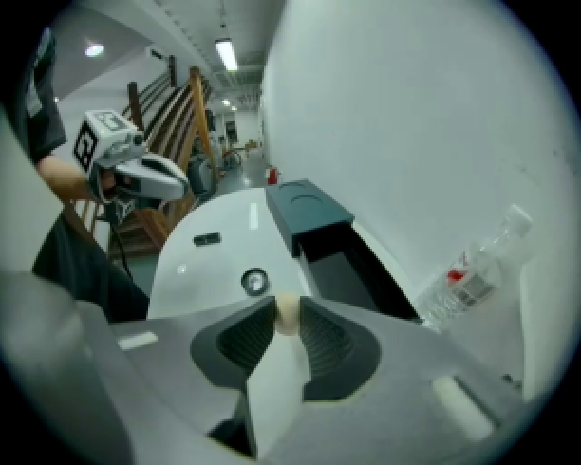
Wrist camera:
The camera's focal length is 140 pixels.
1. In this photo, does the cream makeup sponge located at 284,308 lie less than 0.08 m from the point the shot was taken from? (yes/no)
No.
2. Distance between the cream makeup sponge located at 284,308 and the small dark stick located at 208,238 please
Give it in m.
About 0.298 m.
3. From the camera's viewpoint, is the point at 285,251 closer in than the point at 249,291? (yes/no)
No.
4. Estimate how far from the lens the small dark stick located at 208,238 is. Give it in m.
About 0.327 m.
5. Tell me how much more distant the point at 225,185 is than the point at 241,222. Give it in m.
About 2.197 m.
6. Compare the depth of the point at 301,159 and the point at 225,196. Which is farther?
The point at 301,159.
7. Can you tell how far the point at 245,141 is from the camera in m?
About 4.402 m.
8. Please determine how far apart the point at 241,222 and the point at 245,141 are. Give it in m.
About 5.320 m.
